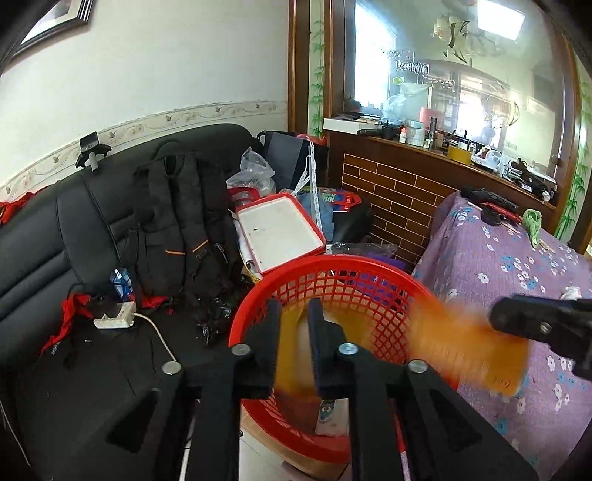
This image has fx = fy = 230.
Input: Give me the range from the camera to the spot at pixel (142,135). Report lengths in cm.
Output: Looks like 79.8 cm.
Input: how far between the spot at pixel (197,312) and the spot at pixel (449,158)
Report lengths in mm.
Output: Roughly 1056 mm.
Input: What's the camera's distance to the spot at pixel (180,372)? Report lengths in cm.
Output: Looks like 6.4 cm.
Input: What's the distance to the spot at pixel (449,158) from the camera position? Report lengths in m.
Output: Somewhere near 0.699 m.
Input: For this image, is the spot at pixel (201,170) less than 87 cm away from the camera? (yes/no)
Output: yes
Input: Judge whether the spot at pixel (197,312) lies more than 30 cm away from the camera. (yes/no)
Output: yes
